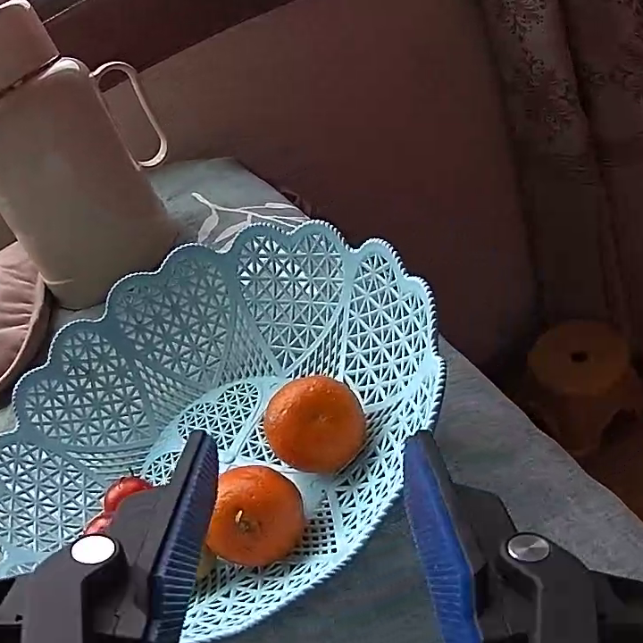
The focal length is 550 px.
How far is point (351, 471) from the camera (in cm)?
21.6
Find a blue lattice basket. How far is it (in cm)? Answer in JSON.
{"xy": [189, 346], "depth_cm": 30.1}
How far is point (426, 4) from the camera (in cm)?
70.6
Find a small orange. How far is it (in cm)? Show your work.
Pixel: (313, 422)
Edge pixels: (263, 424), (365, 424)
Apparent span = 365 - 263 = 102 px
Real span ~ 4.0 cm
Depth = focal length * real span / apparent span = 550 * 4.0 / 102 = 21.6 cm
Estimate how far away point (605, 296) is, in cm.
87.5
